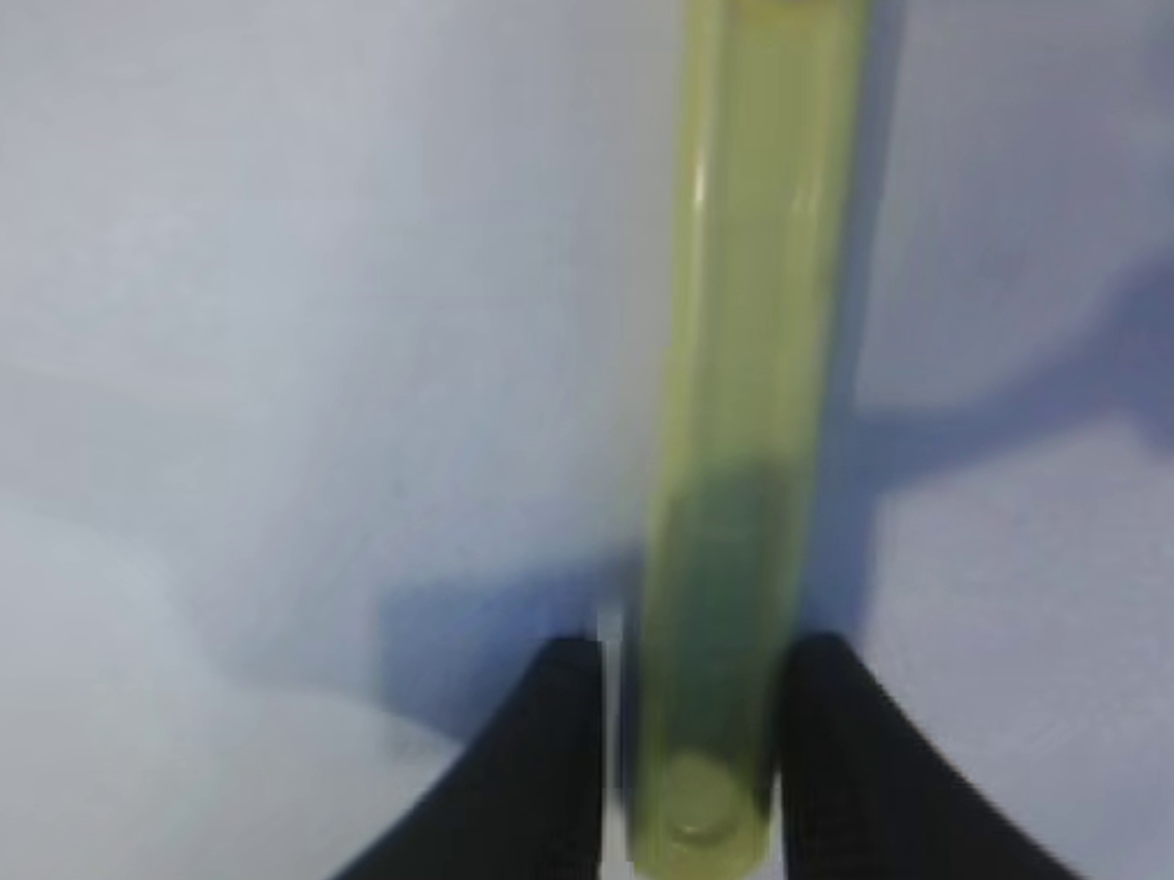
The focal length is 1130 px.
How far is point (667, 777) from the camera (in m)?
0.113
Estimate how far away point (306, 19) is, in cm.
9.6
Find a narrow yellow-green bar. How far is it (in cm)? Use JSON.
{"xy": [740, 366], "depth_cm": 10.1}
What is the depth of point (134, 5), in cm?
9.5
